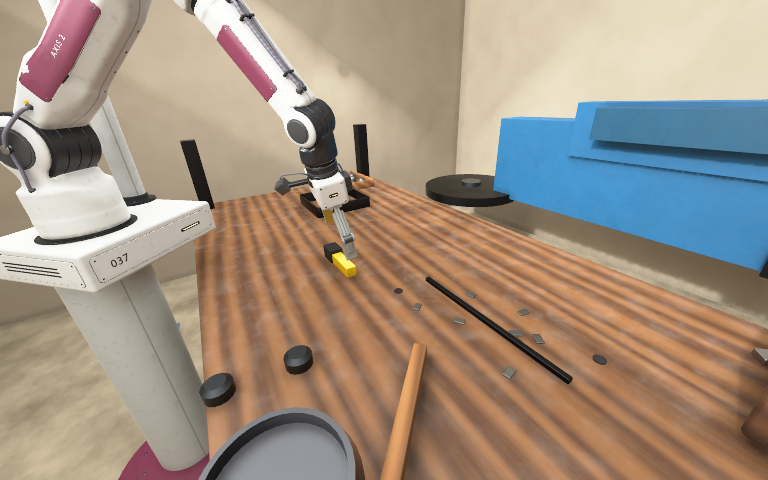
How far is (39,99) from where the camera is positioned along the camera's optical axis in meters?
0.50

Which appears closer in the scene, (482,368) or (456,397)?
(456,397)

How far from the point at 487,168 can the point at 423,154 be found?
60.4 centimetres

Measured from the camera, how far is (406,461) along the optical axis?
13.62 inches

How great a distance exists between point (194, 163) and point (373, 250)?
33.20 inches

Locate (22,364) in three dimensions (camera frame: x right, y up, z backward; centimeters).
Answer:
(-176.9, -60.9, -149.3)

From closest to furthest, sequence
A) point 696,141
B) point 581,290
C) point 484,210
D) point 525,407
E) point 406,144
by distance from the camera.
1. point 525,407
2. point 581,290
3. point 696,141
4. point 406,144
5. point 484,210

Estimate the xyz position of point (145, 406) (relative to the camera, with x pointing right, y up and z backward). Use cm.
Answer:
(-61.0, -42.6, -78.1)

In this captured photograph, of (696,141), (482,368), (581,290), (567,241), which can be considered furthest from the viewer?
(567,241)

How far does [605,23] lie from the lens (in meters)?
1.80

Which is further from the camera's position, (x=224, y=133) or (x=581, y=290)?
(x=224, y=133)

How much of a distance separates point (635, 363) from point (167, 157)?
7.728 feet

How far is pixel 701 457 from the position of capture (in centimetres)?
35.5

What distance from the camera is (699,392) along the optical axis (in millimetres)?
429

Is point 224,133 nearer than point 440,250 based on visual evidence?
No

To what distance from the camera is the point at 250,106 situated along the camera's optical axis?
203.2 centimetres

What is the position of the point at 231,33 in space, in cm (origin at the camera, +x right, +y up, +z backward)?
(-23.3, 31.5, -46.5)

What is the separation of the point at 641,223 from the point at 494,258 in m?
1.13

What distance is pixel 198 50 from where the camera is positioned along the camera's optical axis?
1.80 metres

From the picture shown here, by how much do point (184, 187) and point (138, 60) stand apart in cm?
72.1

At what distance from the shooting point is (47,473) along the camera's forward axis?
1038 millimetres

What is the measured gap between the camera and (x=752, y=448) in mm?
361

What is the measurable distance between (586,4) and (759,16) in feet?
2.64
